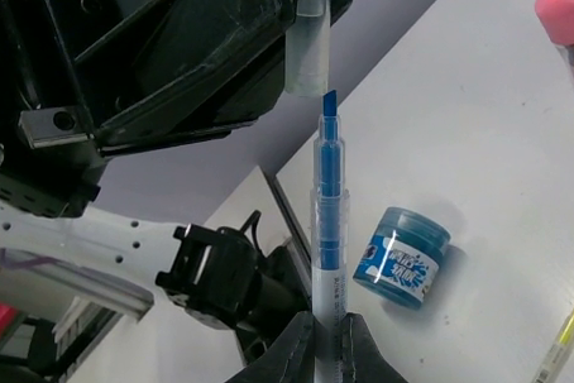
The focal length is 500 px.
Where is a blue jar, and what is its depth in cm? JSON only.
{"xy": [403, 255], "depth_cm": 40.8}
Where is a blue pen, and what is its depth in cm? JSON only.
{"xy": [330, 196], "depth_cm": 12.5}
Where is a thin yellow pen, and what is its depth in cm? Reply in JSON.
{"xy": [569, 334], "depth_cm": 34.3}
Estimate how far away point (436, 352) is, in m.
0.411
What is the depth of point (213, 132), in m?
0.175
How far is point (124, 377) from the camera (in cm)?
75.5
